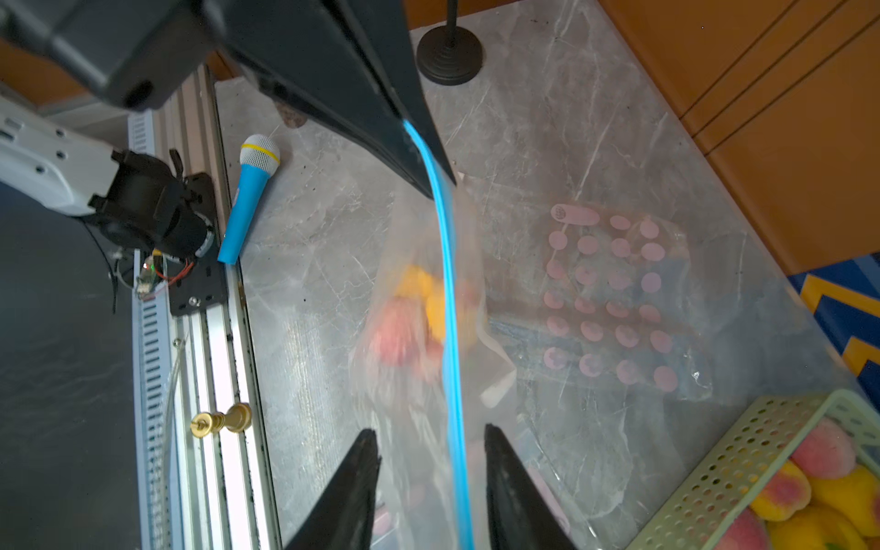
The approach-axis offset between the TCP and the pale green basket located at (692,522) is 10.5 cm.
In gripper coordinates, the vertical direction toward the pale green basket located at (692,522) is down.
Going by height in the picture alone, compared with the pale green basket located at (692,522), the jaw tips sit higher.
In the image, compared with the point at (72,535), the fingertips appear higher.
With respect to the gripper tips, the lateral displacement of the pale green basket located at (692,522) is 25.4 cm to the right.
